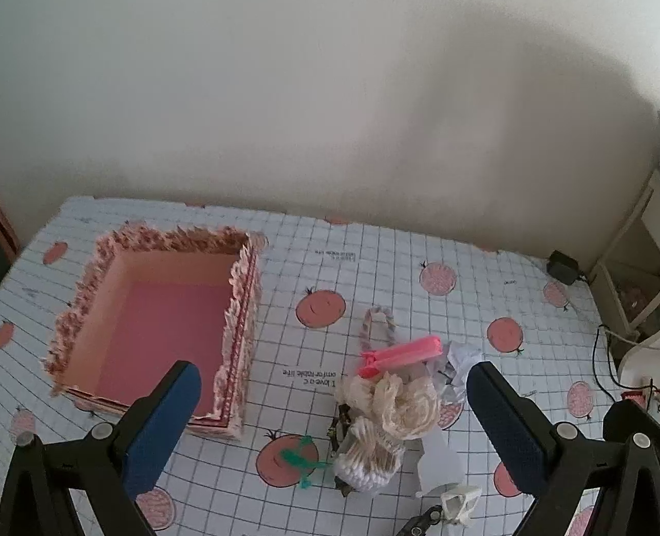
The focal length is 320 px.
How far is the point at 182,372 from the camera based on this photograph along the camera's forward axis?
0.306ft

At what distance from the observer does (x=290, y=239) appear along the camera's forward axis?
0.540m

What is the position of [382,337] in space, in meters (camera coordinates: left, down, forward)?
(-0.072, 0.095, 0.423)

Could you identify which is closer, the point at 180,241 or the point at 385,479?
the point at 385,479

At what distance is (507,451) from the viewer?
7.1 centimetres

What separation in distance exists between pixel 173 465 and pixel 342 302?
12.76 inches

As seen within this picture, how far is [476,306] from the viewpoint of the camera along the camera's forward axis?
46.6 cm

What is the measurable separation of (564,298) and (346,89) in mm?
550

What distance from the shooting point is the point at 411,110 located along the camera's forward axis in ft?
1.507

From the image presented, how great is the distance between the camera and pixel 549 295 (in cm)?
48.9

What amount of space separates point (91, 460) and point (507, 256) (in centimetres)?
64.5

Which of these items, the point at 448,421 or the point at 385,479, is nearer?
the point at 385,479

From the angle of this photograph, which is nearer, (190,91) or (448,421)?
(448,421)

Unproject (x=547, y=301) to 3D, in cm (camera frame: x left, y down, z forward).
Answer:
(-40.0, 6.0, 47.8)

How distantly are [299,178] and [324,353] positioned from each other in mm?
346

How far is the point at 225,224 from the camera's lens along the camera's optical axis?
55.9cm

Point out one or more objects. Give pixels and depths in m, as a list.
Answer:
- box [164, 326]: 0.402 m
- green clip [300, 460]: 0.307 m
- pink clip [403, 356]: 0.345 m

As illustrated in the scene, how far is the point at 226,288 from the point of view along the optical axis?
1.462 ft
